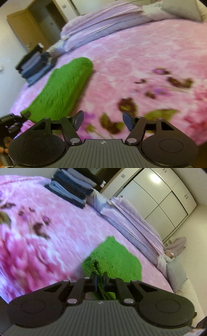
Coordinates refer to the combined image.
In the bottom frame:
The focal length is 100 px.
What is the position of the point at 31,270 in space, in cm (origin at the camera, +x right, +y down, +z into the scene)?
(-12.7, 3.7, 14.0)

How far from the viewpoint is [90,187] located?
53.4 centimetres

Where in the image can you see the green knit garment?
[113,258]

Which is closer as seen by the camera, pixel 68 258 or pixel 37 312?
pixel 37 312

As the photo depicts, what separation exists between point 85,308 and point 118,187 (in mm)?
2457

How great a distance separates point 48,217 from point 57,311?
320mm

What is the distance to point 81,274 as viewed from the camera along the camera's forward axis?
0.742 ft

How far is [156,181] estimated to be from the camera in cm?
157.7

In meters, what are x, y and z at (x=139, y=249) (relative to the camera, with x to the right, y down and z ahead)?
(0.368, -0.009, 0.873)

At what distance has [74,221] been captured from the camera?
415mm

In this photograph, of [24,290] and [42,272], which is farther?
[42,272]

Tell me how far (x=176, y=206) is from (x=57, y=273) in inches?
110.34

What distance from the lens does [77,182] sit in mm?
487

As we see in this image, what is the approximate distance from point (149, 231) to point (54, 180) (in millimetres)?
874

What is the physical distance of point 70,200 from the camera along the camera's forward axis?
0.555 metres

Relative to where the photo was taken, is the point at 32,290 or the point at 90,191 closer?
the point at 32,290

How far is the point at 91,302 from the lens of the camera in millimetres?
59

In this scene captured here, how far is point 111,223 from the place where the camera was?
2.657 ft
